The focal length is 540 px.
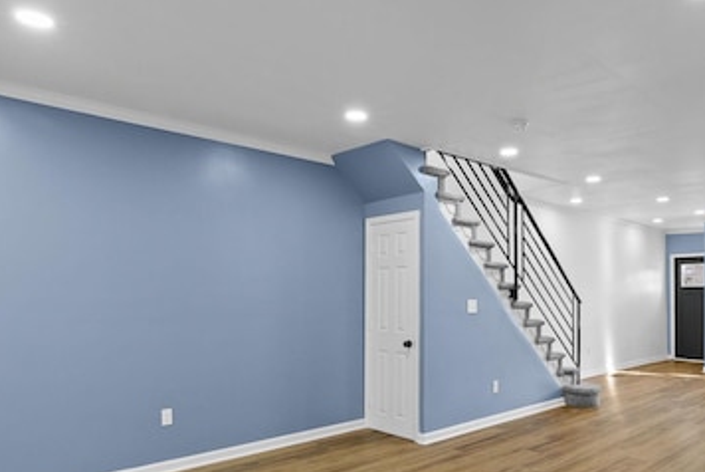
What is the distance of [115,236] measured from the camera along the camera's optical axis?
4.21m

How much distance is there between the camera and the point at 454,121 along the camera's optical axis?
4310mm

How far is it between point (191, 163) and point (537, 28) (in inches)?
115

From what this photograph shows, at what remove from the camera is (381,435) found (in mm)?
5063

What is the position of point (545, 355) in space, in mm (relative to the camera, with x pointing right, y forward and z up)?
(2386, 6232, -1477)

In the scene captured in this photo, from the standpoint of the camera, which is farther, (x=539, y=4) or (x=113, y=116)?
(x=113, y=116)

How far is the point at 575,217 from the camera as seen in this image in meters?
8.33

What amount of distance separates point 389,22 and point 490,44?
58cm

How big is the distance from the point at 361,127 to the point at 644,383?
19.8 feet

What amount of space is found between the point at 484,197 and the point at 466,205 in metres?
0.28

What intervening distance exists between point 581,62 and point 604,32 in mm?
358

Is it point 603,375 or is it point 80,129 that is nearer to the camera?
point 80,129

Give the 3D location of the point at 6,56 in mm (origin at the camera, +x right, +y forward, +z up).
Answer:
(-1923, 3493, 976)

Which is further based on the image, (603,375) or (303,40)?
(603,375)

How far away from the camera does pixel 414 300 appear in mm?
4973

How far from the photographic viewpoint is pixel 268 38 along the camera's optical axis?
311 centimetres

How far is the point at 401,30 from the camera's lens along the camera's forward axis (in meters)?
2.92

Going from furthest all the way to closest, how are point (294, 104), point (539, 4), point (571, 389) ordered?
point (571, 389) → point (294, 104) → point (539, 4)

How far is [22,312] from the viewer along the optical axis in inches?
149

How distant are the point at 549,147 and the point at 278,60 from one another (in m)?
2.69

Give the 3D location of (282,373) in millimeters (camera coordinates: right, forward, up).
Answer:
(-614, 4859, -1267)

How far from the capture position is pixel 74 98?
13.6 feet

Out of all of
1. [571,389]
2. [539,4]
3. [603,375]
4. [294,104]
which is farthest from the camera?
[603,375]
